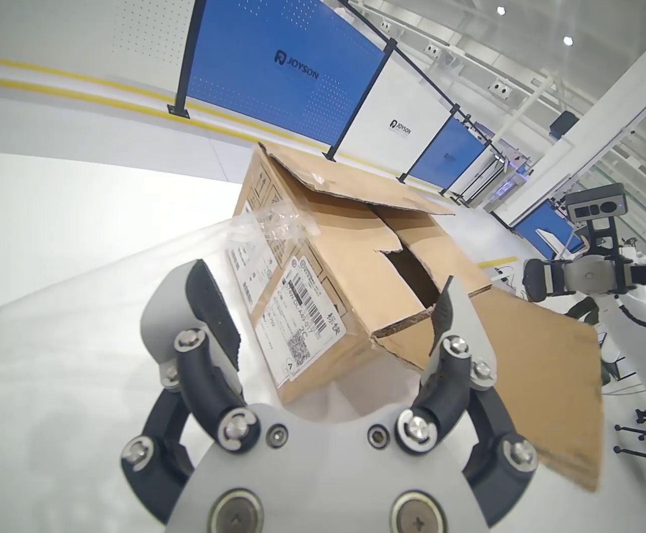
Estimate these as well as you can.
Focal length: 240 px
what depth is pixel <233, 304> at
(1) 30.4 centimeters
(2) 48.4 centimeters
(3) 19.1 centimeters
(1) 30.4 centimeters
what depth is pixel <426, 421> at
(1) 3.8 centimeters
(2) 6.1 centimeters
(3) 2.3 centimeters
(2) 6.1 centimeters
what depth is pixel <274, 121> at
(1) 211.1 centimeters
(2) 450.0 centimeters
(1) 211.1 centimeters
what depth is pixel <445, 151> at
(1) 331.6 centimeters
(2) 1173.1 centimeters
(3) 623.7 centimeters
(1) 331.6 centimeters
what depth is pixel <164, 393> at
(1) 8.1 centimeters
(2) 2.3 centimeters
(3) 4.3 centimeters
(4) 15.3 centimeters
(1) 8.1 centimeters
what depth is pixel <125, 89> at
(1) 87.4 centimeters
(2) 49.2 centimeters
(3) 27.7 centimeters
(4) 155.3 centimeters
(4) 155.3 centimeters
